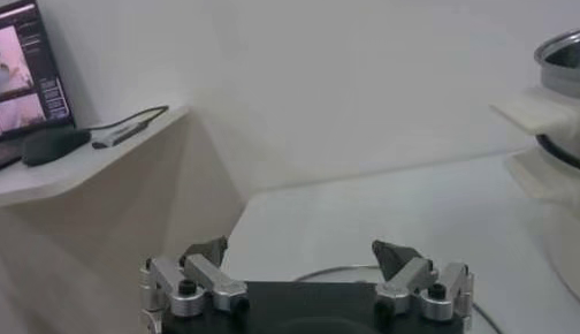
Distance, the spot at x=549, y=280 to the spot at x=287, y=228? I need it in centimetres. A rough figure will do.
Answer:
It comes to 35 centimetres.
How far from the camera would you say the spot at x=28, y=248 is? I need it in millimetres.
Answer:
The depth is 958 millimetres.
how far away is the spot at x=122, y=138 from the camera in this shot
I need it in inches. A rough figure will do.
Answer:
22 inches from the camera.
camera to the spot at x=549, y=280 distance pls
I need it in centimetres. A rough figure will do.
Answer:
The depth is 38 centimetres.
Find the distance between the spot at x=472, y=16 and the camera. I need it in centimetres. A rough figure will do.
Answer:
59 centimetres or so.
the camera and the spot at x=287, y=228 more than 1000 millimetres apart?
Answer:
No
